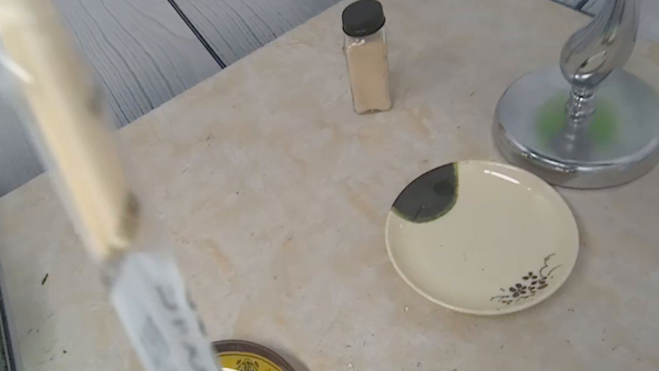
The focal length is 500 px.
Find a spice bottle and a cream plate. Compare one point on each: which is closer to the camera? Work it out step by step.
Spice bottle: pixel (363, 16), depth ≈ 49.0 cm
Cream plate: pixel (482, 231), depth ≈ 42.6 cm
Compare the depths: 42.6 < 49.0
Answer: cream plate
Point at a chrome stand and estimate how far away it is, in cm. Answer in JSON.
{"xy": [581, 119], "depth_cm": 45.4}
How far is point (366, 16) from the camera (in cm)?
48.8
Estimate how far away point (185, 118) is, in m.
0.62
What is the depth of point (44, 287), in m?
0.50
